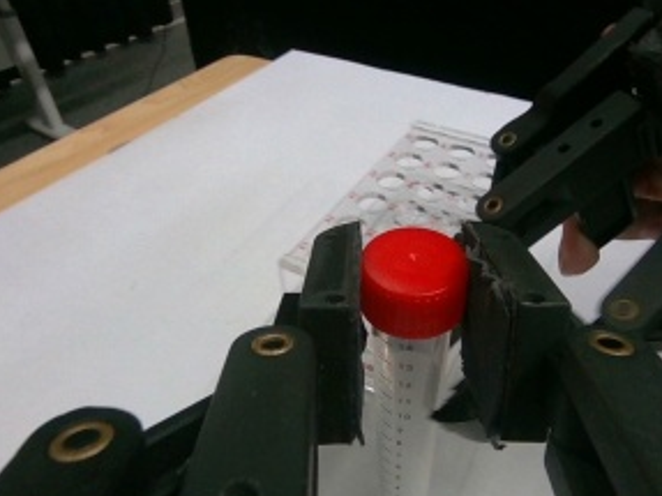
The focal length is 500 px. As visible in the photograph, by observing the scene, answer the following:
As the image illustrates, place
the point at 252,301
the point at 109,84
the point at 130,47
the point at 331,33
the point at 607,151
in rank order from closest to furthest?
the point at 607,151 < the point at 252,301 < the point at 331,33 < the point at 109,84 < the point at 130,47

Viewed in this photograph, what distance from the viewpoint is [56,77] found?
2134 millimetres

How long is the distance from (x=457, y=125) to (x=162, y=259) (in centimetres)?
29.3

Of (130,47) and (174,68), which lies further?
(130,47)

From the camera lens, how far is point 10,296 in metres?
0.327

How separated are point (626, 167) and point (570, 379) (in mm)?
97

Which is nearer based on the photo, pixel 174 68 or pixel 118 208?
pixel 118 208

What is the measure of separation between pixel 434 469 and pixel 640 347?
0.188 m

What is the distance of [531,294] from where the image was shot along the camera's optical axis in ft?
0.233

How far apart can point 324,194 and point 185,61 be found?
2057 millimetres

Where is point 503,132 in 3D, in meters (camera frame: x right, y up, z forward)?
(0.052, 0.035, 0.147)

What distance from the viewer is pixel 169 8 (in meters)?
2.487

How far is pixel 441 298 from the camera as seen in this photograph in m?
0.085

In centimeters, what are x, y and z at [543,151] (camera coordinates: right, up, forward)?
(5.9, 2.7, 13.5)

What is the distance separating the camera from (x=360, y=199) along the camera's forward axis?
0.896 ft

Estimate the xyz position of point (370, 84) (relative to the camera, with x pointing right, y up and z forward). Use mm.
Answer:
(44, 179, 545)

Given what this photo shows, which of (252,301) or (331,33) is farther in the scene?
(331,33)

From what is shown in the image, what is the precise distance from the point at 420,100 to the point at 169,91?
0.958ft

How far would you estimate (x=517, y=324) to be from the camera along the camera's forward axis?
6.9 centimetres

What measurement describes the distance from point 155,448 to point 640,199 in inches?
6.43

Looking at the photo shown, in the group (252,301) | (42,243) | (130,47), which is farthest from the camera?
(130,47)

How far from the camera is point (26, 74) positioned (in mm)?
1587

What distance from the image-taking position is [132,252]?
0.354 meters
